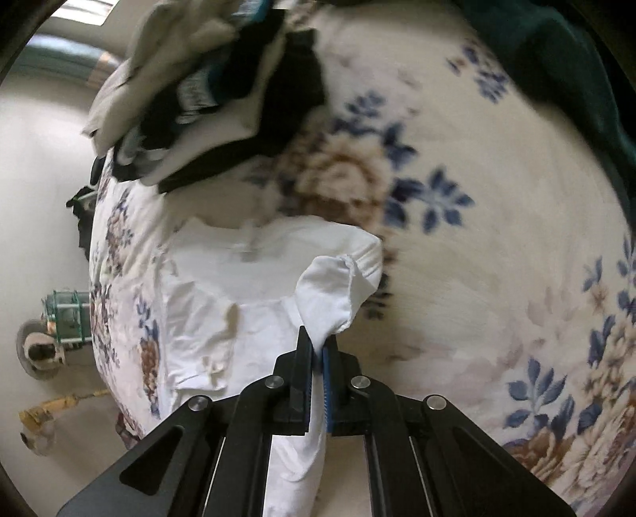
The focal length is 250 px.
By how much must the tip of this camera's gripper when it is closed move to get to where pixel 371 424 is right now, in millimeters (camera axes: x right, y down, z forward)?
(15, 9, -69)

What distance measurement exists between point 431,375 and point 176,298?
0.355 m

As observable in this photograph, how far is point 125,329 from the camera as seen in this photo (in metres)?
0.443

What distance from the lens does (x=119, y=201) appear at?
48.7 centimetres

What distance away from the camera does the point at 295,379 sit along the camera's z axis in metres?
0.082

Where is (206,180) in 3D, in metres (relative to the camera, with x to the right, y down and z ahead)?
(-0.163, -0.132, 0.314)

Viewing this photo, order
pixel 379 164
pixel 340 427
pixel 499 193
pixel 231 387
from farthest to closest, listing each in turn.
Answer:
pixel 231 387, pixel 379 164, pixel 499 193, pixel 340 427

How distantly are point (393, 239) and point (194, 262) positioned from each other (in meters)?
0.264

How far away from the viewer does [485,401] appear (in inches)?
6.47

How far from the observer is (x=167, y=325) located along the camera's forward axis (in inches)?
13.54

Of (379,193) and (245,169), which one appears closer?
(379,193)

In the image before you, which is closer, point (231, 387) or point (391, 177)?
point (391, 177)

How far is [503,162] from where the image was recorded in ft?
0.515

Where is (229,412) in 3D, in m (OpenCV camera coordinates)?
(-0.028, 0.046, 0.066)

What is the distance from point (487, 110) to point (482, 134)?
0.113 ft

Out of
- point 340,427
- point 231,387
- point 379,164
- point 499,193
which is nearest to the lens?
point 340,427

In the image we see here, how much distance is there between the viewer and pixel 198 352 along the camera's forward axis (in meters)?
0.305

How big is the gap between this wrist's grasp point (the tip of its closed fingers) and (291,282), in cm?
12.1

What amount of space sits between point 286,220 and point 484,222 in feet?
0.632

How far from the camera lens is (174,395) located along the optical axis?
13.02 inches

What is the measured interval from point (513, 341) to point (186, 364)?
0.420 metres

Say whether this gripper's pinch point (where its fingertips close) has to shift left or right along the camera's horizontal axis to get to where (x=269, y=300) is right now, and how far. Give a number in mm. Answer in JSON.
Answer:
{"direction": "left", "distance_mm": 52}

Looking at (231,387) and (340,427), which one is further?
(231,387)

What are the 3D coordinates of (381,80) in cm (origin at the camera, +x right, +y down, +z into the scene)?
(7.1, -20.7, 20.0)

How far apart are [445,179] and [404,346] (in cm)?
15.3

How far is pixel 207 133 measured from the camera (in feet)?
0.735

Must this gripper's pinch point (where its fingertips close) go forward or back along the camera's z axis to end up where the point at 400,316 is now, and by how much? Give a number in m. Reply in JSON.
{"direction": "forward", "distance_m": 0.070}
